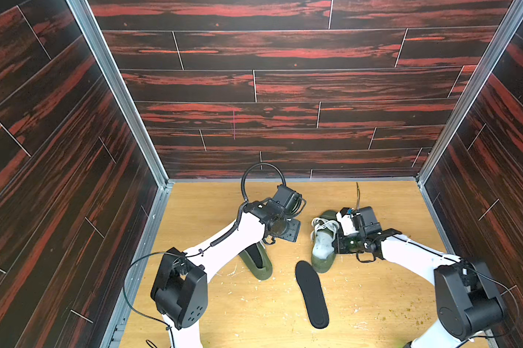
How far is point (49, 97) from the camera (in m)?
0.655
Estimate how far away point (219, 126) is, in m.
1.025
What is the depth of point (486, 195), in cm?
86.3
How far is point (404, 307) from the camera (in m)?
0.866
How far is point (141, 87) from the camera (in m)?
0.914
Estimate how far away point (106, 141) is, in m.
0.868
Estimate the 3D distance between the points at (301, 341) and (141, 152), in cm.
93.0
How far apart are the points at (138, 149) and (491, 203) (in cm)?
127.1
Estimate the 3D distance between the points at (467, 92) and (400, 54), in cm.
29.4
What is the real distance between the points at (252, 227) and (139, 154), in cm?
77.0
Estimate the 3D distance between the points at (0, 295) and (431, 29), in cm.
123.3
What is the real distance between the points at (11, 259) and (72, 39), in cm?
60.1
